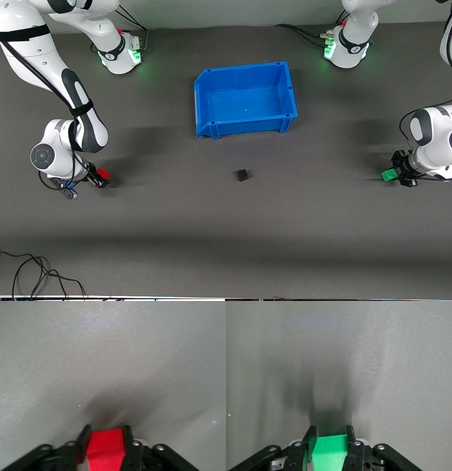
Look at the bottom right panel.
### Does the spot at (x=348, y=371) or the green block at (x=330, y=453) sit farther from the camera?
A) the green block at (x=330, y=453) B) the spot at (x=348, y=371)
B

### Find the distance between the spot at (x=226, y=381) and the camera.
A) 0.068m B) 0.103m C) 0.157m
C

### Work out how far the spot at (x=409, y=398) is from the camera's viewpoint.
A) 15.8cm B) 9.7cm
A

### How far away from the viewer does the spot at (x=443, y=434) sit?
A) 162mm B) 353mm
A

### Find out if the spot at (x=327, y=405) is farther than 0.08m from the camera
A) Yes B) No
A

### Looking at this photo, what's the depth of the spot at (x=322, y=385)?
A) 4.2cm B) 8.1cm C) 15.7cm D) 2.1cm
C

